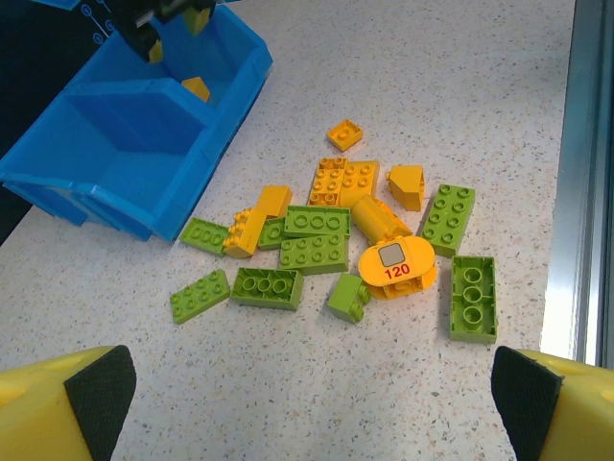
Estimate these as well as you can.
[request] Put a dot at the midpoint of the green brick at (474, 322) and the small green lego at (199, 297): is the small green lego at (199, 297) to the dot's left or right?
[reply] left
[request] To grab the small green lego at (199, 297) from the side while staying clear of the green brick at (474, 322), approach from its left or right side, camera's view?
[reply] left
